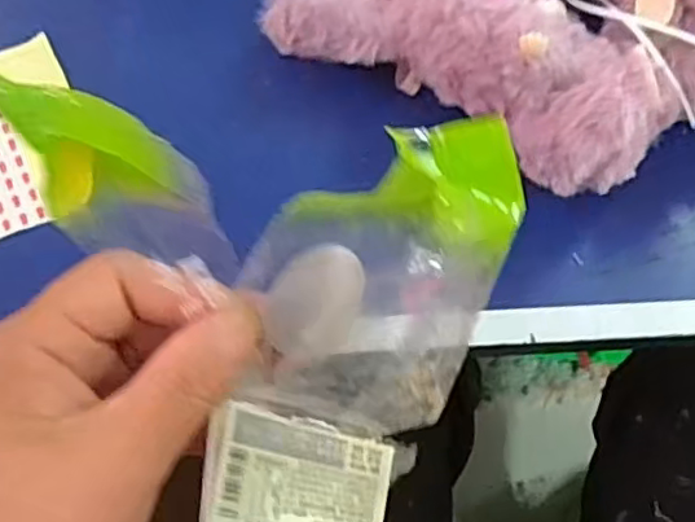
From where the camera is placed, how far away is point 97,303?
0.728 feet

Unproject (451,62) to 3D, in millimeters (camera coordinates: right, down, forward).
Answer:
(54, -99, 401)

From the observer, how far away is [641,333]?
38.4 cm

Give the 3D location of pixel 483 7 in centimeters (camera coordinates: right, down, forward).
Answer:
(6.7, -12.2, 38.3)

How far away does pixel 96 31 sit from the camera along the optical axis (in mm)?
467

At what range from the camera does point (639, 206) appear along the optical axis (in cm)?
41.6

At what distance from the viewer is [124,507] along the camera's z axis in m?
0.203

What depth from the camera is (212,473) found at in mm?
211

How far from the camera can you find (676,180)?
16.74 inches

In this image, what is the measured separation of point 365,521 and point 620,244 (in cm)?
23.6

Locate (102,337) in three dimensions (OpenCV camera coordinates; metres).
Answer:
(-0.072, 0.024, 0.224)

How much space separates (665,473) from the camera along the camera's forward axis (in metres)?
0.478

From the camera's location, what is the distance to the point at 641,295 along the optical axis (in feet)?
1.318
